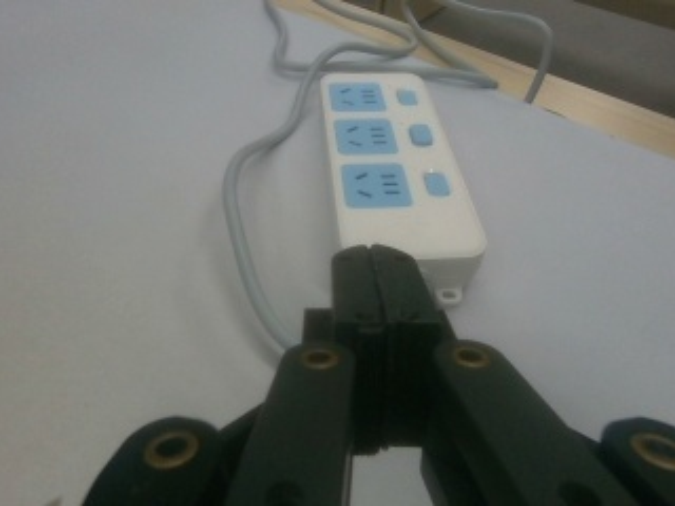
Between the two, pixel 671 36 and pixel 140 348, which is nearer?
pixel 140 348

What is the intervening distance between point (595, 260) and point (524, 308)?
2.36 inches

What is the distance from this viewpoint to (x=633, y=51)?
1912 mm

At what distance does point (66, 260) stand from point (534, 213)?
0.27m

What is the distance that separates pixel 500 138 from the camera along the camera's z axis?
324mm

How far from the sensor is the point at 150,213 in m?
0.26

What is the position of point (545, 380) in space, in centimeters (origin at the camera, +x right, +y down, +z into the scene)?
(9.4, 5.8, 20.8)

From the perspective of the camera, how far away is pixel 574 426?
19.5 cm

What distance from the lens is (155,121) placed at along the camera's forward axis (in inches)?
12.55

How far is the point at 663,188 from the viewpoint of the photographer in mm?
299

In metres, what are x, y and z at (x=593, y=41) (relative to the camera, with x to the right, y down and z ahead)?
(1.089, -0.902, 1.957)

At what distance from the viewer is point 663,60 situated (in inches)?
74.04

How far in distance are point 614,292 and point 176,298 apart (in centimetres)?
22.7

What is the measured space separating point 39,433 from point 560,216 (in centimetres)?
28.8

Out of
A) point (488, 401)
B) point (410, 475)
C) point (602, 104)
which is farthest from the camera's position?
point (602, 104)

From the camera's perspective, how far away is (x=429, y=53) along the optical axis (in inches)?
17.55

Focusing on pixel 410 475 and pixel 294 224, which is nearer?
pixel 410 475

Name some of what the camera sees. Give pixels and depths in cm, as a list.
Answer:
- white power strip [399, 159]: 25.7 cm
